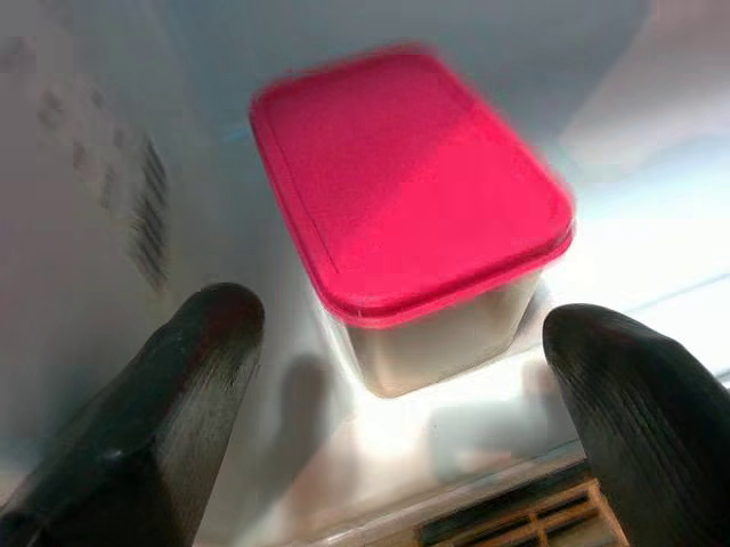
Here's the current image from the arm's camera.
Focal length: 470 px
So which is further, the pink-lidded container at 415,205 or pixel 149,401?

pink-lidded container at 415,205

So which is further, pixel 528,220 or pixel 379,89?

pixel 379,89

So which is further, pixel 522,171 or pixel 631,350?

pixel 522,171

So which is further, pixel 311,261 or pixel 405,523?

pixel 405,523

